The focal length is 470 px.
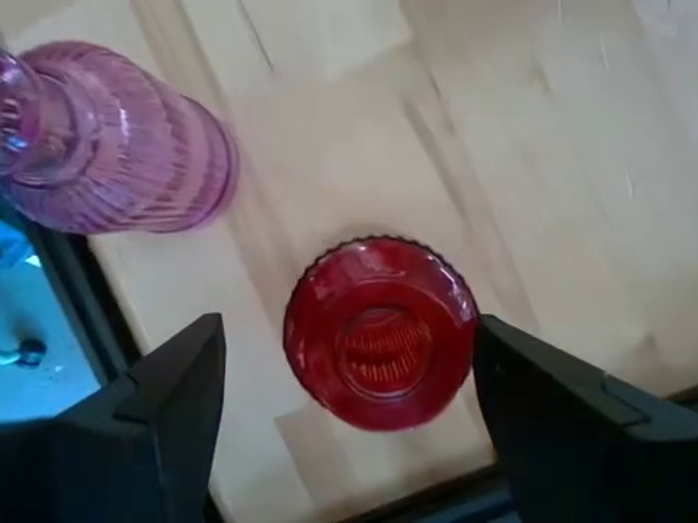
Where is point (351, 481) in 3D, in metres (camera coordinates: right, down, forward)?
(0.001, 0.115, 0.248)

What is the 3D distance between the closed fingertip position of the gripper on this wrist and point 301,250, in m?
0.131

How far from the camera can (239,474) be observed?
9.83 inches

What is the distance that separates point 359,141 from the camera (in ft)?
0.755

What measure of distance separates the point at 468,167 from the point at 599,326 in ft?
0.328

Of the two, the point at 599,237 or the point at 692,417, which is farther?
the point at 599,237

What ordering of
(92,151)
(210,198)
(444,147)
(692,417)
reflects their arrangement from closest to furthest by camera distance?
(692,417)
(92,151)
(210,198)
(444,147)

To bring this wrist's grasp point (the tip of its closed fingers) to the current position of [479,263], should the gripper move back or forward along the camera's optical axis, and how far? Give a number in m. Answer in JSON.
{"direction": "forward", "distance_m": 0.126}

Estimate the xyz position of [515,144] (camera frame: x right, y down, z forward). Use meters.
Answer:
(0.079, -0.056, 0.230)

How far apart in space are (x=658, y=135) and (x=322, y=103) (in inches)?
6.21

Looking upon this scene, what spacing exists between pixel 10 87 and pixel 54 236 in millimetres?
156

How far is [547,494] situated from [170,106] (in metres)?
0.152

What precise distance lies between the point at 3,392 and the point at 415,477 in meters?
1.223

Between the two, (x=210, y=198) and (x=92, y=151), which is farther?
(x=210, y=198)

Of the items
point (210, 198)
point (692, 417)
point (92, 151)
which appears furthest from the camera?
point (210, 198)

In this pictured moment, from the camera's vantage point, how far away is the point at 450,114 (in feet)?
0.750

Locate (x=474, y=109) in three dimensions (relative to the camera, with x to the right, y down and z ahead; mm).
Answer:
(59, -72, 228)

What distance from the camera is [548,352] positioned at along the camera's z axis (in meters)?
0.081

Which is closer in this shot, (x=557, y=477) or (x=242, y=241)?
(x=557, y=477)

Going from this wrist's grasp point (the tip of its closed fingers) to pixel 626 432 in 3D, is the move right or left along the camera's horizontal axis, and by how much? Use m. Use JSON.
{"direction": "right", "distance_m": 0.031}

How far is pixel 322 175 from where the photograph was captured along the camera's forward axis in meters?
0.232

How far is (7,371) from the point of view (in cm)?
107.6

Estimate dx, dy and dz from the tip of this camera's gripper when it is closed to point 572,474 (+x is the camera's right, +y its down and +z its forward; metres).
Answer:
(0.029, 0.013, -0.040)

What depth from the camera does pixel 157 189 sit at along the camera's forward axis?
0.497 feet

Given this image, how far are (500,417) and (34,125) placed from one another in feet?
0.393

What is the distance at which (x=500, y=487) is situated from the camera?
0.241 meters

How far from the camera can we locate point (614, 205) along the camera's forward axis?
0.232 meters
